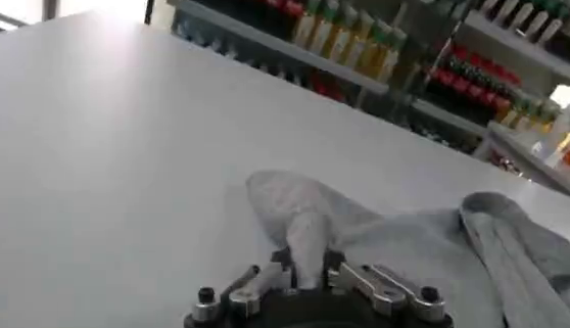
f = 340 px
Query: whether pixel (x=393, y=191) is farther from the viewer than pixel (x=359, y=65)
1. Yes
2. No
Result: 2.
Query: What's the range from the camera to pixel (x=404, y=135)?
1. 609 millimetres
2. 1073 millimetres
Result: 1.
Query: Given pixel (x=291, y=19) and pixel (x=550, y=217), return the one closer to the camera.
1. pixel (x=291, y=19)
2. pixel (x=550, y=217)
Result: 2.
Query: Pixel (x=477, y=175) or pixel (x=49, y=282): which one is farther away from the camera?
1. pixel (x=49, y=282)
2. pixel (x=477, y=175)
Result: 2.
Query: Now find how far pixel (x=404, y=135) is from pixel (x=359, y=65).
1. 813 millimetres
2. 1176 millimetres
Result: 1.
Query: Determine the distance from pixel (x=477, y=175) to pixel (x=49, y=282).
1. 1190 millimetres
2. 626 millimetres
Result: 2.
